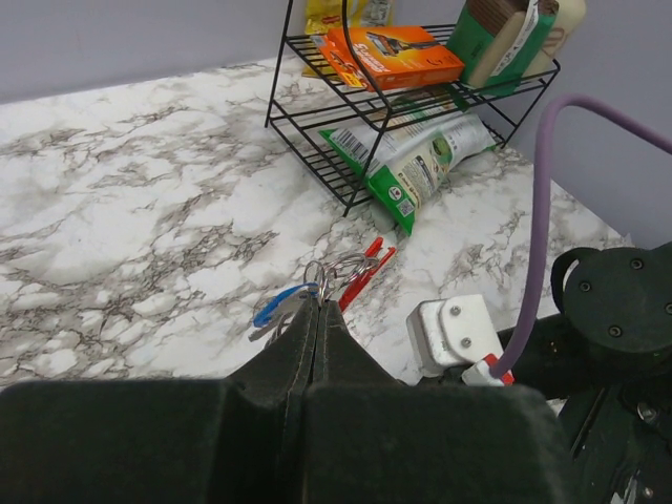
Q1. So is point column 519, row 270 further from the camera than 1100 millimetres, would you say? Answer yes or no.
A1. no

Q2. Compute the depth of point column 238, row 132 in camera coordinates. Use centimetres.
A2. About 60 centimetres from the camera.

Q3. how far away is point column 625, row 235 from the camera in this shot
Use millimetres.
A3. Around 788 millimetres.

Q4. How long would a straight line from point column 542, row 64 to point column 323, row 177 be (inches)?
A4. Looks like 15 inches.

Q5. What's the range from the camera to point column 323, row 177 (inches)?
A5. Point column 323, row 177 sits about 23 inches away.

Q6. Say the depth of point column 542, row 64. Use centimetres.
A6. About 64 centimetres.

